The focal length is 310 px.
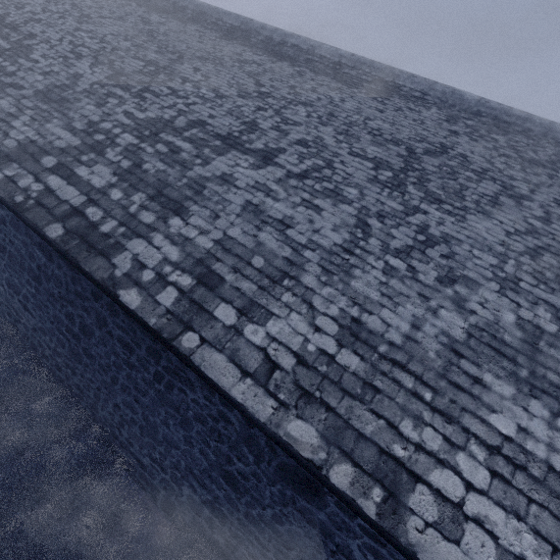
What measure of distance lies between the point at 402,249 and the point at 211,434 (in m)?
4.11

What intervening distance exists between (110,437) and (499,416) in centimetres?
594

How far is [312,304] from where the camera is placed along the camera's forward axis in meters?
4.68

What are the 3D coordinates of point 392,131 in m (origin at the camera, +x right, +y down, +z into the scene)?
(2.60, -3.42, 7.19)

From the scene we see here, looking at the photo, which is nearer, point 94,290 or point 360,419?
point 360,419

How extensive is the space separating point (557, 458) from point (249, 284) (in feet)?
14.2

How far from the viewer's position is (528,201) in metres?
6.04

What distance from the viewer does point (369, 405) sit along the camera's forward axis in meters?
4.00

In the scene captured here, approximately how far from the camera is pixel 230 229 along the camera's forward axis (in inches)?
211

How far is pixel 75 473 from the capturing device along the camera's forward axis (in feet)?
15.7

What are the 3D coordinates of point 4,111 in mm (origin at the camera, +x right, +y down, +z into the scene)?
(-6361, -3896, 6995)

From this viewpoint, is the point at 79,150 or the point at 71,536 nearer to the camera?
the point at 71,536

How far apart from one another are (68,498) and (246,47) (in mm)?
11608

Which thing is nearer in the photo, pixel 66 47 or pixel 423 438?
pixel 423 438

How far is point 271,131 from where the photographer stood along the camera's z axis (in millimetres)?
6988

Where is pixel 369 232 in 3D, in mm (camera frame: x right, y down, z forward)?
(1533, -816, 5413)

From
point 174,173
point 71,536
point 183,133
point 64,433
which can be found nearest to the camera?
point 71,536

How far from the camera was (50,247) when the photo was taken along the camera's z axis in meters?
5.48

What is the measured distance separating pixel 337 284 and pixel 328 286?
0.52 feet

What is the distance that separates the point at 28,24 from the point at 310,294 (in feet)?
41.7

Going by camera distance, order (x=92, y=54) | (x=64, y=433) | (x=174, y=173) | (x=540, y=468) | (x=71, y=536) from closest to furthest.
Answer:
(x=540, y=468)
(x=71, y=536)
(x=64, y=433)
(x=174, y=173)
(x=92, y=54)

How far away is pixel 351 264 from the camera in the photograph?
200 inches

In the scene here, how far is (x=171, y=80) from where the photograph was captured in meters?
8.12
